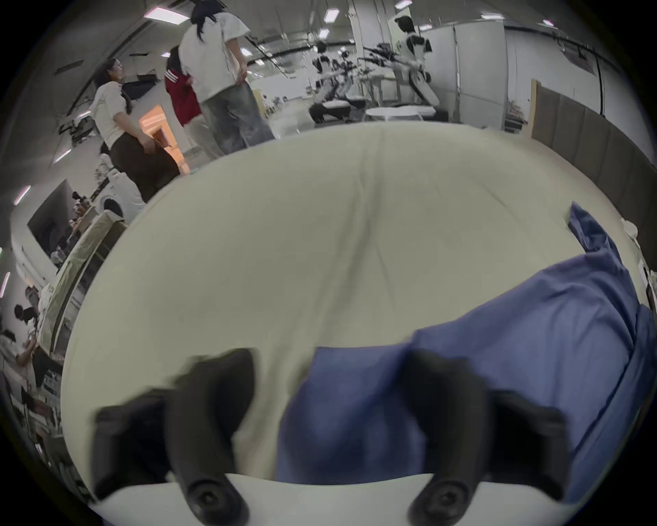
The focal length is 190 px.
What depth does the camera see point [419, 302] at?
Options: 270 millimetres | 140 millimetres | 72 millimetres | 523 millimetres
140 millimetres
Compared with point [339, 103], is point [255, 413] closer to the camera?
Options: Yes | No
Yes
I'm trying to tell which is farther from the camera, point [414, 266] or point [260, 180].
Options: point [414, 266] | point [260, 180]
point [260, 180]
